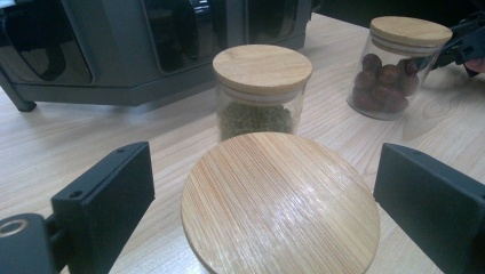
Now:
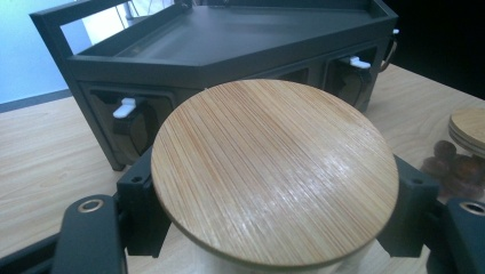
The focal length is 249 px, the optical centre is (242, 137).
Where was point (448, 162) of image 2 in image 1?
[374, 72]
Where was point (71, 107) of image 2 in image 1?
out of view
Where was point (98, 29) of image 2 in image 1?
hidden
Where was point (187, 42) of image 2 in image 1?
out of view
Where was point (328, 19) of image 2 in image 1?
out of view
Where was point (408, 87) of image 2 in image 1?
[349, 34]
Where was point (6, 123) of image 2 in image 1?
out of view
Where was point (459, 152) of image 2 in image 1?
[380, 55]
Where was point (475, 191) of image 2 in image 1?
[398, 95]
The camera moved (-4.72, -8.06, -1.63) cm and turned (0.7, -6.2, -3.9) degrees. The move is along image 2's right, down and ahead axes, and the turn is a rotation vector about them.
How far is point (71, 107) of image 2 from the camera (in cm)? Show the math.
In image 1: out of view, so can't triangulate
Estimated depth ≈ 41.2 cm
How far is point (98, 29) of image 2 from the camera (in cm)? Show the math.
In image 1: hidden, so can't triangulate
Estimated depth ≈ 212.5 cm
